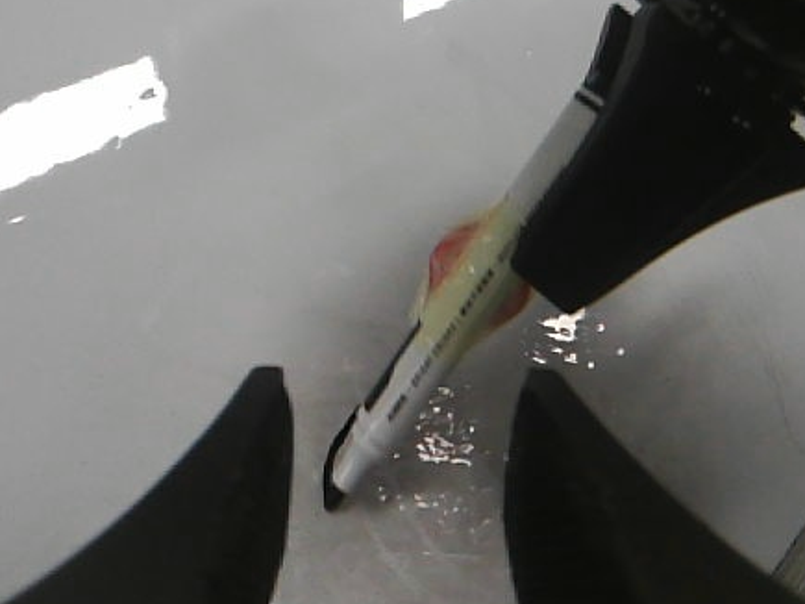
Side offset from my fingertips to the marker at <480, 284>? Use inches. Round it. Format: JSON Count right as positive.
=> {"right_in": 1}
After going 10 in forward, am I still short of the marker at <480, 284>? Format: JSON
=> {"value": false}
